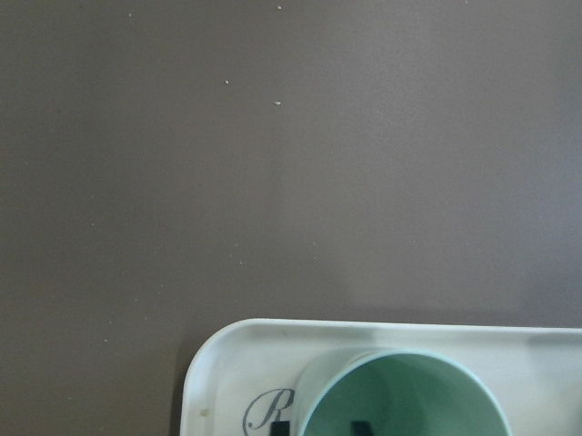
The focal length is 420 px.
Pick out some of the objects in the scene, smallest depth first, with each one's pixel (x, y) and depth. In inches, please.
- white tray: [244, 379]; 8.5 in
- green cup: [342, 392]; 8.6 in

